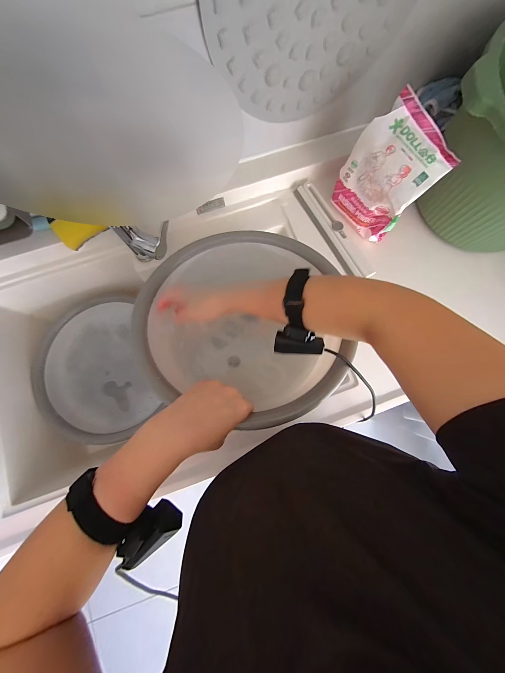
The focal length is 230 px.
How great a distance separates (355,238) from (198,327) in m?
0.417

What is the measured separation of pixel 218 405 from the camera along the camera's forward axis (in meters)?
0.277

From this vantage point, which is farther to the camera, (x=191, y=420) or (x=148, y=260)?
(x=148, y=260)

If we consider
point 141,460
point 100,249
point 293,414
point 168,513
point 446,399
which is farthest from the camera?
point 100,249

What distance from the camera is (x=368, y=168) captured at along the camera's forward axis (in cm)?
45.5

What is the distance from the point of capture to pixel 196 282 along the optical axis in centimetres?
47.2

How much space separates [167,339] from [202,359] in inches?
3.04

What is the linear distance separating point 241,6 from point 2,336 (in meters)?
0.771

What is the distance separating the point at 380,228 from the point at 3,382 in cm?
91.6

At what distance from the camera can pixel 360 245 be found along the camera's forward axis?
539 millimetres

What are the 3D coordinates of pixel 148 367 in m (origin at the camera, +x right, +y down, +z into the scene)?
(-0.162, 0.048, 0.361)

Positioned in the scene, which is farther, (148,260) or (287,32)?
(148,260)

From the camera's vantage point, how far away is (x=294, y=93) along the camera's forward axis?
0.445 meters

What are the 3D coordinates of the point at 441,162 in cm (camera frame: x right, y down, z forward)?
(32.4, -29.9, 39.9)

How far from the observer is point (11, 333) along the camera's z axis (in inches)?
22.20

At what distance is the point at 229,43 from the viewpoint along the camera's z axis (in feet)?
1.142

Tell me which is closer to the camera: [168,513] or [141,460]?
[141,460]

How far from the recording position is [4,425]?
0.506 meters

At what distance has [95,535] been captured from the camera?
0.719 ft

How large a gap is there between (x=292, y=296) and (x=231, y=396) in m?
0.153

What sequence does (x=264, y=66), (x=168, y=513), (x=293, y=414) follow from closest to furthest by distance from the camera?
(x=168, y=513)
(x=293, y=414)
(x=264, y=66)

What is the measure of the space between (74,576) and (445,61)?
108.6 cm

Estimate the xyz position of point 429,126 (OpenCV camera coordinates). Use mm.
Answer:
(306, -361, 400)
